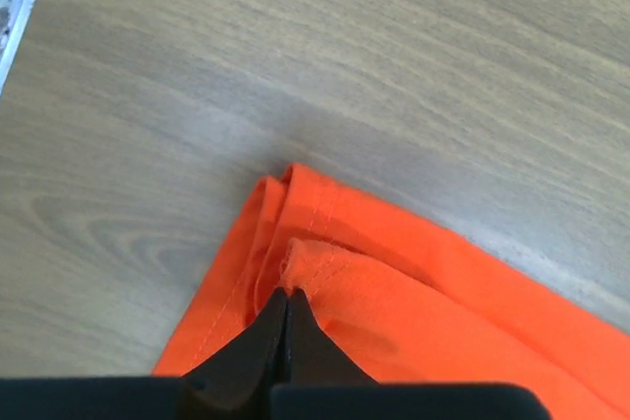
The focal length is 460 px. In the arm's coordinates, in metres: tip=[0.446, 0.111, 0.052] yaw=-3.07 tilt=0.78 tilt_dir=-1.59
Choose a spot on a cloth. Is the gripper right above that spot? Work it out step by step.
Cloth: at (418, 306)
Where the gripper would land: (287, 280)
Offset right in the image: about 0.052 m
Offset up in the image: about -0.013 m
Image right, in the arm's axes = (cos(yaw), sin(yaw)) = (cos(-3.07), sin(-3.07)) = (-0.997, -0.072)
Image up, in the arm's axes = (-sin(yaw), cos(yaw)) = (0.072, -0.997)
Move = offset right * image right + offset up * image up = 0.052 * (-0.997, -0.072) + (-0.013) * (0.072, -0.997) = (-0.053, 0.009) m
Target = tip + move = (0.446, 0.111) + (-0.053, 0.009) = (0.393, 0.120) m
Length of the move = sqrt((-0.053)^2 + 0.009^2) = 0.054 m
Lined up (within 0.02 m)? 0.054 >= 0.02, so no
